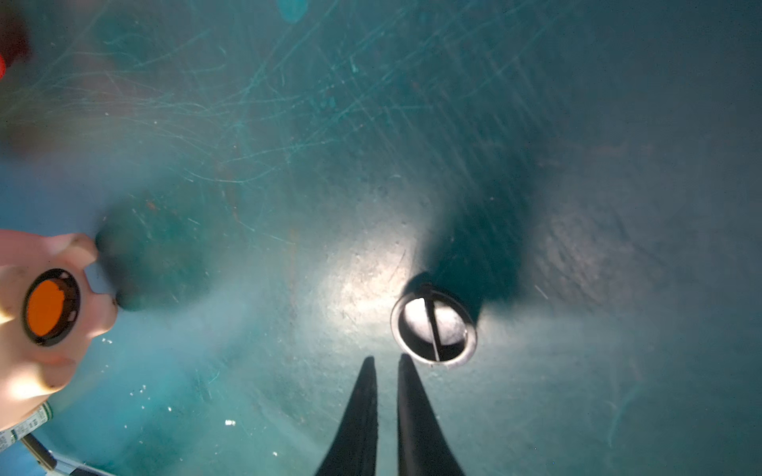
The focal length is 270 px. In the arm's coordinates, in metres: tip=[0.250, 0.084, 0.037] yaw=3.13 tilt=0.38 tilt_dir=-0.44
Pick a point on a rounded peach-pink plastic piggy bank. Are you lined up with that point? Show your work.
Rounded peach-pink plastic piggy bank: pixel (83, 313)
Going straight down, the gripper lands at: (402, 327)
Error right in the picture ≈ -0.223 m
Error up in the picture ≈ -0.035 m (as if seen from straight overhead; perspective puts the point's pixel above the landing spot)
Picture right, in the arm's axes = (cos(yaw), sin(yaw)) = (cos(3.13), sin(3.13)) = (-1.000, 0.012)
Picture up, in the arm's axes = (-sin(yaw), cos(yaw)) = (-0.012, -1.000)
Move = error right * picture right + error up * picture up = -0.223 * (-1.000, 0.012) + (-0.035) * (-0.012, -1.000) = (0.223, 0.032) m
Goal = tip + move = (0.250, 0.084) + (0.223, 0.032) = (0.473, 0.116) m
Length of the move = sqrt(0.223^2 + 0.032^2) = 0.225 m
Lined up (within 0.02 m)? 0.225 >= 0.02, so no
